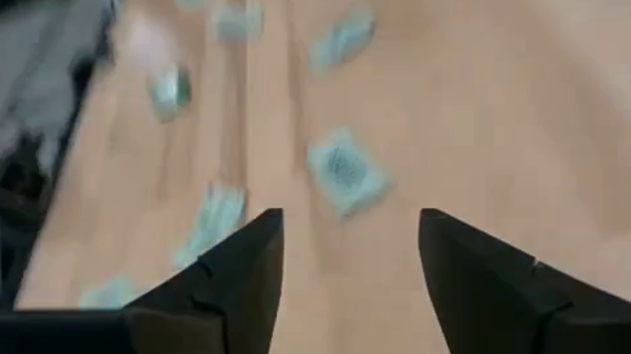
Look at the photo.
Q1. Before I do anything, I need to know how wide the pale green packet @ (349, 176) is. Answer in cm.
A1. About 3.6 cm.

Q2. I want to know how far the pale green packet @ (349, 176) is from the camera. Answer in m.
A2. About 0.266 m.

